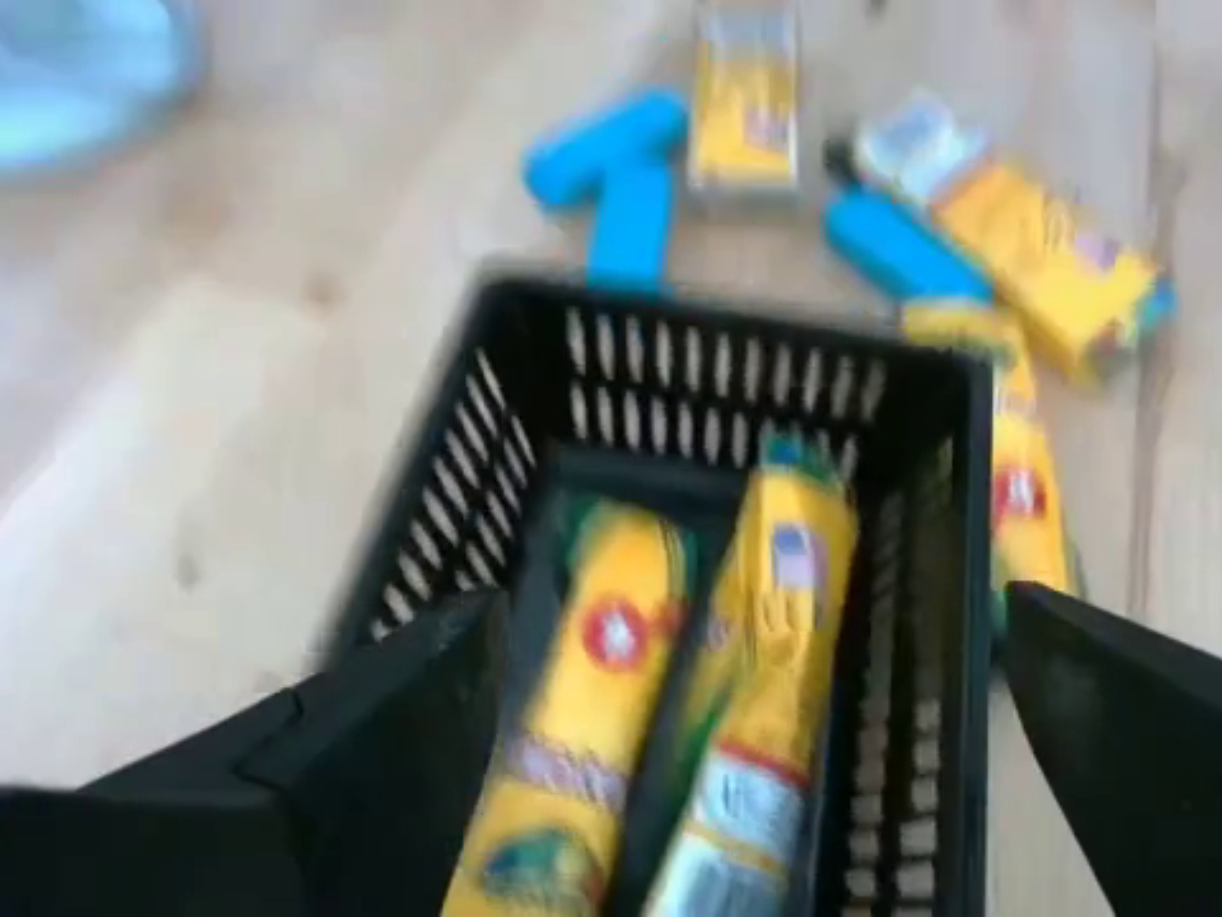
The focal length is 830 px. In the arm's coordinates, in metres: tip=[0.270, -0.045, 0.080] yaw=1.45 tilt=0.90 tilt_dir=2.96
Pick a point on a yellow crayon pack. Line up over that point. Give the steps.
Yellow crayon pack: at (1088, 294)
Going straight down, the gripper lands at: (697, 740)
Error right in the image ≈ 0.117 m
Error up in the image ≈ 0.130 m
Image right, in the arm's axes = (cos(yaw), sin(yaw)) = (cos(1.45), sin(1.45)) = (0.121, 0.993)
Image up, in the arm's axes = (-sin(yaw), cos(yaw)) = (-0.993, 0.121)
Move = error right * image right + error up * image up = 0.117 * (0.121, 0.993) + 0.130 * (-0.993, 0.121) = (-0.115, 0.132) m
Goal = tip + move = (0.270, -0.045) + (-0.115, 0.132) = (0.155, 0.087) m
Distance to move = sqrt((-0.115)^2 + 0.132^2) = 0.175 m
Lined up before moving (within 0.02 m)? 0.175 >= 0.02, so no
